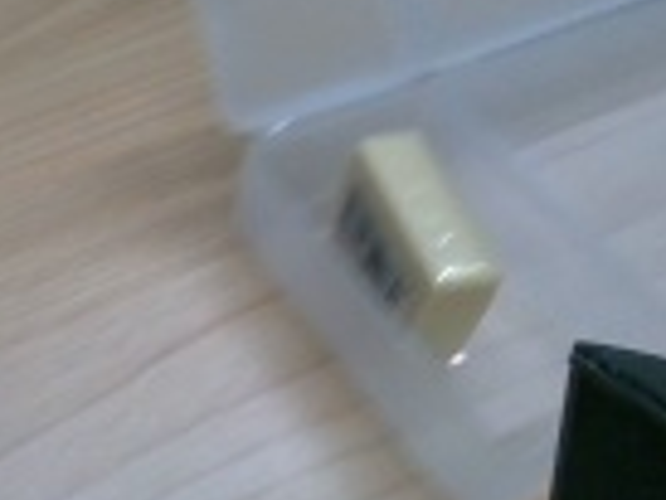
**Question:** Please report the distance between the lens and the spot at pixel (542,143). Report lengths in cm.
**Answer:** 23.3

**Question:** Please report the distance between the lens and the spot at pixel (167,196). Report lengths in cm.
**Answer:** 19.9

**Question:** Please report the distance between the lens and the spot at pixel (274,356). Report lengths in cm.
**Answer:** 18.1

**Question:** Please report the distance between the lens and the spot at pixel (580,70). Report lengths in cm.
**Answer:** 24.1

